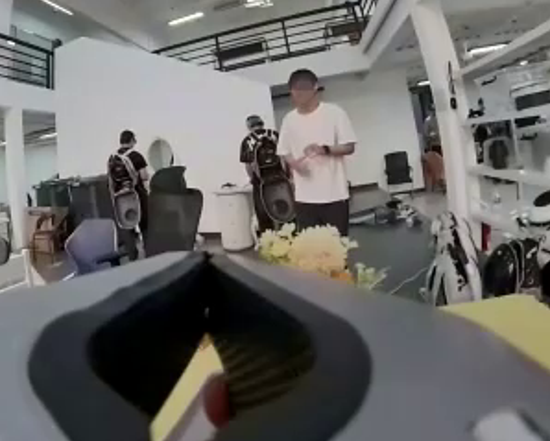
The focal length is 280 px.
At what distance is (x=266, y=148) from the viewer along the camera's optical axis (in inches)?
108.35

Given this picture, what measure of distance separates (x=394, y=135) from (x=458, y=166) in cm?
343.6

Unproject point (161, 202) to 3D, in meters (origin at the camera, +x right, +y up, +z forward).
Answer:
(-0.726, 0.092, 1.742)

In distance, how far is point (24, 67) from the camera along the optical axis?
322.0cm

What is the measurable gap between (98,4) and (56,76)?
2.683 m

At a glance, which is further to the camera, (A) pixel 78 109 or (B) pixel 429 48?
(A) pixel 78 109

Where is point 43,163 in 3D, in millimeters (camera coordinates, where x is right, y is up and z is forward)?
(-6060, 1096, 5768)

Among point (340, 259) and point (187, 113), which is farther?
point (187, 113)

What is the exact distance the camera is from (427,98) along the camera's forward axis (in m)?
5.598

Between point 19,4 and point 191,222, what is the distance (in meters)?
6.674

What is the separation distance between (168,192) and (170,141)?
238.7 centimetres

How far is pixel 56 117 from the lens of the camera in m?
3.789

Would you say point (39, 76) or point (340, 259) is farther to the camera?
point (39, 76)

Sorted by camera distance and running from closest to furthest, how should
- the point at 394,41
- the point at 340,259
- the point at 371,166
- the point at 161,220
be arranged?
the point at 340,259
the point at 161,220
the point at 394,41
the point at 371,166

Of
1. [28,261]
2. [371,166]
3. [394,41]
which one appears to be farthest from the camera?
[371,166]

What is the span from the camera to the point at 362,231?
3.751m

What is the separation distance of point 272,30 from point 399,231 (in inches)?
179.35

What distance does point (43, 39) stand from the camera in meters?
4.363

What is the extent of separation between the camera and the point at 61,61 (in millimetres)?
3551

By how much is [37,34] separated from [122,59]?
4.005 meters

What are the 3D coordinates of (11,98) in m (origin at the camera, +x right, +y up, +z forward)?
(-4.192, 1.642, 2.935)

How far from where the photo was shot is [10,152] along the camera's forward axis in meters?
3.145

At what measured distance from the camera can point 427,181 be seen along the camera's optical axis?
5863mm
